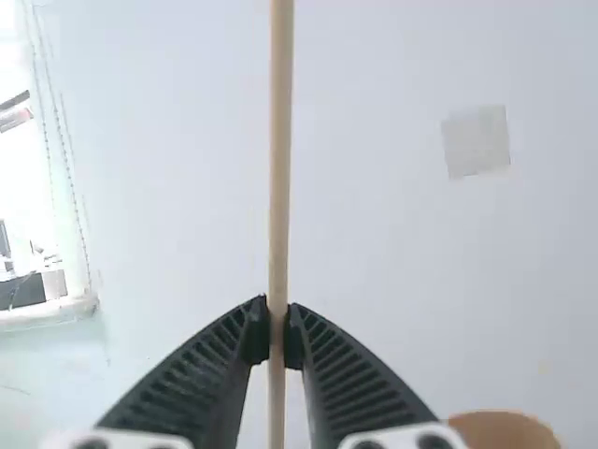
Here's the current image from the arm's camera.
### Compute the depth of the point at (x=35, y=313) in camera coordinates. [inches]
~27.3 in

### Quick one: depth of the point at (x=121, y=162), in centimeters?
~58.9 cm

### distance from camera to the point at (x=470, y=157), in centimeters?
~41.8 cm

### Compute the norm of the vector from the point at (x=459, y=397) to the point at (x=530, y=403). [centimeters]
~6.6 cm

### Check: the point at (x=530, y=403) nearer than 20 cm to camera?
no

